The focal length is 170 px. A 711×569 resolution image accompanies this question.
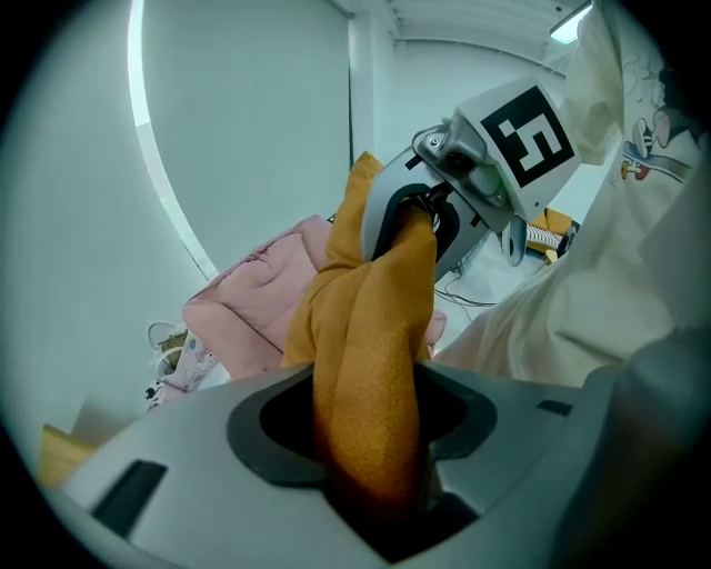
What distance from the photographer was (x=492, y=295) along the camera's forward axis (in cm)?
139.5

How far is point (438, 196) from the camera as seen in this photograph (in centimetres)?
12.5

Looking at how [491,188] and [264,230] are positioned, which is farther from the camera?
[264,230]

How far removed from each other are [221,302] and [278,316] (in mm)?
198

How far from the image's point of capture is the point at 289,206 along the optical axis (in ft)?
3.36

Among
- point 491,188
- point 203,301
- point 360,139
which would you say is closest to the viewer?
point 491,188

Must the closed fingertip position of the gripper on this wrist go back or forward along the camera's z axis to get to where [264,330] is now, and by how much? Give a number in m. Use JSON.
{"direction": "forward", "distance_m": 0.413}

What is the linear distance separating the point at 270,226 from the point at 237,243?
0.25 meters

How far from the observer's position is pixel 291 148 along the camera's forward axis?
860 millimetres

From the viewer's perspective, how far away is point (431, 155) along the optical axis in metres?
0.10

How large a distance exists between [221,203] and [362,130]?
1.59 m

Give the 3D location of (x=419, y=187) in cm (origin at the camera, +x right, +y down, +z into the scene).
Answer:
(4.8, -7.4, 11.8)

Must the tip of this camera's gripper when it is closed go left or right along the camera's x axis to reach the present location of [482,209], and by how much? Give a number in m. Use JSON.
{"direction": "right", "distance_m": 0.095}

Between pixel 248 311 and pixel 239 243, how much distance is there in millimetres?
481

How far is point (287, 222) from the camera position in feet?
3.45

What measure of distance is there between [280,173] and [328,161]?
0.59 m

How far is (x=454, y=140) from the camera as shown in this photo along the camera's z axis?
84 millimetres

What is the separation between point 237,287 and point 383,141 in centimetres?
200.6

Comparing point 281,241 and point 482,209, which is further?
point 281,241

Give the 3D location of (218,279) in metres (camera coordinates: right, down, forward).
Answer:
(-0.440, -0.005, 0.440)

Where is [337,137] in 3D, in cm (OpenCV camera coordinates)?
(-19.1, -131.3, 124.9)

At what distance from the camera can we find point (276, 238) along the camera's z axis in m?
0.58

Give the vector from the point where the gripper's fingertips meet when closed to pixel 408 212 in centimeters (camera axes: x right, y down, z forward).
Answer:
(3.6, -11.3, 2.8)

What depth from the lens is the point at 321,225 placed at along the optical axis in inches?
26.70

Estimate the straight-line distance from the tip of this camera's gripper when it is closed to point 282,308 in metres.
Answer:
0.56

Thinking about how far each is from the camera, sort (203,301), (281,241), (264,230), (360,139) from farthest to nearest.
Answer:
1. (360,139)
2. (264,230)
3. (281,241)
4. (203,301)
